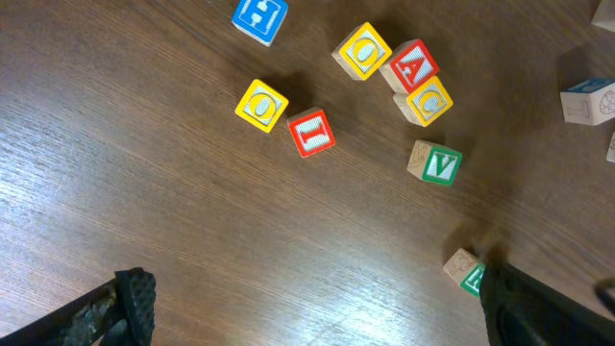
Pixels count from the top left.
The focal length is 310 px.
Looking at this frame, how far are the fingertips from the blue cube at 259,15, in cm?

About 19.1 cm.

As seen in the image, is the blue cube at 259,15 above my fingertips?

Yes.

